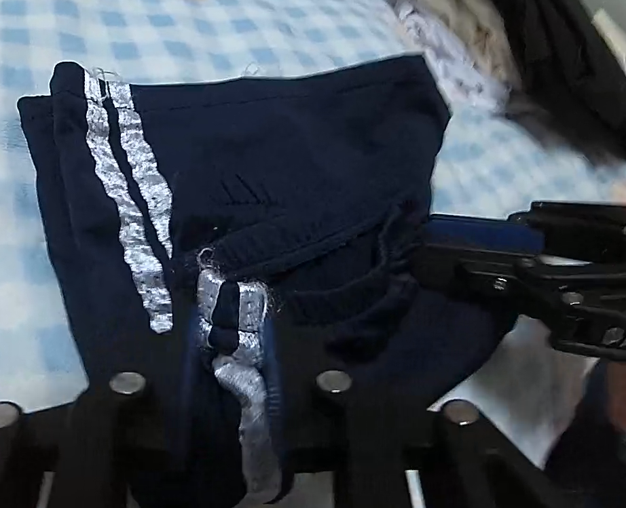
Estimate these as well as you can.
the spot at pixel (146, 396) observed depth:
2.9 inches.
blue checked blanket in view:
Yes.
